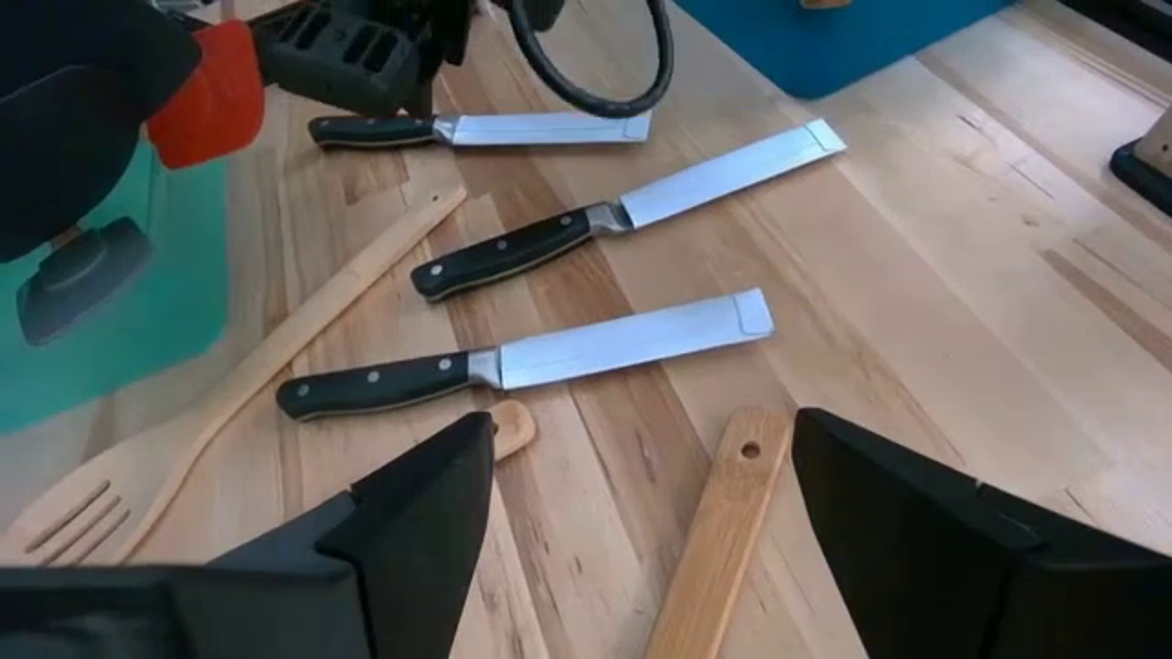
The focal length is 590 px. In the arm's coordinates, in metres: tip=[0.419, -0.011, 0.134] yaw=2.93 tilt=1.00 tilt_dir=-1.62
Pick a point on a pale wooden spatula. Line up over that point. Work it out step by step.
Pale wooden spatula: at (727, 504)
Going straight down, the gripper lands at: (712, 585)
Error right in the picture ≈ 0.009 m
Error up in the picture ≈ 0.029 m
Picture right, in the arm's axes = (cos(yaw), sin(yaw)) = (cos(2.93), sin(2.93)) = (-0.978, 0.210)
Picture up, in the arm's axes = (-sin(yaw), cos(yaw)) = (-0.210, -0.978)
Move = error right × picture right + error up × picture up = 0.009 × (-0.978, 0.210) + 0.029 × (-0.210, -0.978) = (-0.015, -0.026) m
New position = tip + move = (0.419, -0.011) + (-0.015, -0.026) = (0.404, -0.037) m
Length of the move = √((-0.015)² + (-0.026)²) = 0.030 m
Lined up already (within 0.02 m)? 0.030 ≥ 0.02, so no
